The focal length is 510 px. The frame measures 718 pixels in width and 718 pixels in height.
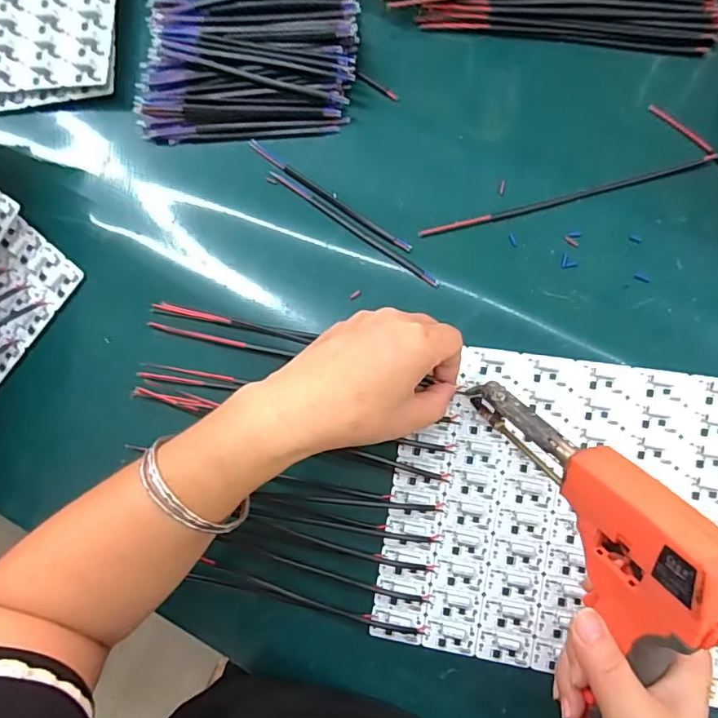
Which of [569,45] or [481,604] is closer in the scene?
[481,604]

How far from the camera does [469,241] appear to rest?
1.157 feet

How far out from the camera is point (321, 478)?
1.125 ft

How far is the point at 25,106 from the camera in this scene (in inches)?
17.31

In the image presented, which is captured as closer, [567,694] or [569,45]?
[567,694]

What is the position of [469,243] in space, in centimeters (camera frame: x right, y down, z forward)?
(7.7, -7.5, 35.2)

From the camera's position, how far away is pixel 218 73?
15.68 inches

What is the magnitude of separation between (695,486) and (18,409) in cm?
48.2

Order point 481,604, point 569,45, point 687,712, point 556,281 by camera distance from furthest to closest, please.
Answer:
point 569,45, point 556,281, point 481,604, point 687,712

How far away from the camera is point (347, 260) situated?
363 millimetres

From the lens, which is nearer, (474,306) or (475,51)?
(474,306)

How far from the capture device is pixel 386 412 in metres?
0.270

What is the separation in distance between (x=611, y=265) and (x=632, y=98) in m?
0.114

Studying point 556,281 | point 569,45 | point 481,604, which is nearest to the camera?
point 481,604

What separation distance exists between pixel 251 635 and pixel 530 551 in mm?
195

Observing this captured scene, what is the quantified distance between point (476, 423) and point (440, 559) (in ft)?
0.302

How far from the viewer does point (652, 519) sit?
191 mm

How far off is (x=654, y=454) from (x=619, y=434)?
2.4 cm

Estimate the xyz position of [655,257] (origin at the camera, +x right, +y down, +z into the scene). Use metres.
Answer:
(0.193, -0.064, 0.324)

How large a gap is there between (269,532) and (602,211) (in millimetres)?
309

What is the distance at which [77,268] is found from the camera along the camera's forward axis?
1.355 feet

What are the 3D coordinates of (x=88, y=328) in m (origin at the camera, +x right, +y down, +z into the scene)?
(-0.194, -0.018, 0.405)

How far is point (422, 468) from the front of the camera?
0.331m
